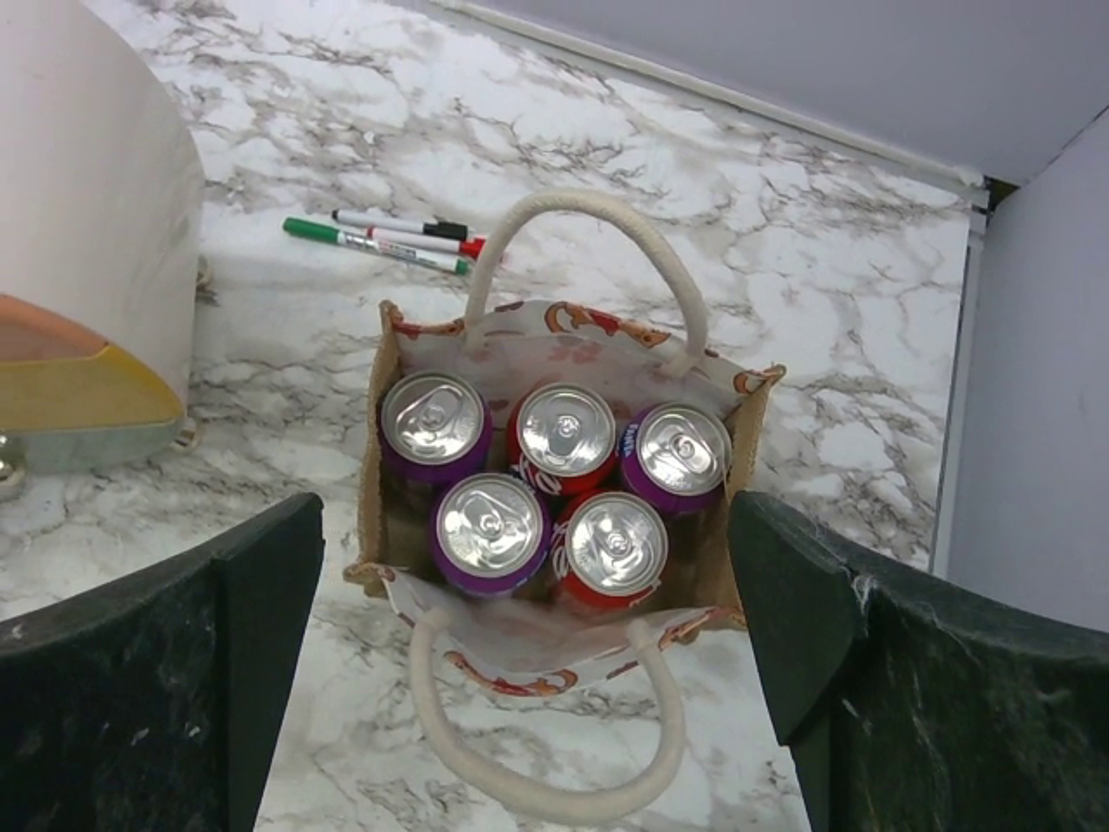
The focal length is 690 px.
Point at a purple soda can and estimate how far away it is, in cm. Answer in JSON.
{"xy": [491, 524], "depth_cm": 35.0}
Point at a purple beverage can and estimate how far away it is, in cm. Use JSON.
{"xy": [437, 425], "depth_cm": 36.3}
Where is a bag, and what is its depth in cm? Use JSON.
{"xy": [517, 649], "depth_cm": 37.6}
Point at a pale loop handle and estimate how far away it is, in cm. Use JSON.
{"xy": [541, 801], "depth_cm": 21.0}
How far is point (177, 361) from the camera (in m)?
0.360
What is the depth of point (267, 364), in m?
0.484
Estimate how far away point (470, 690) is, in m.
0.430
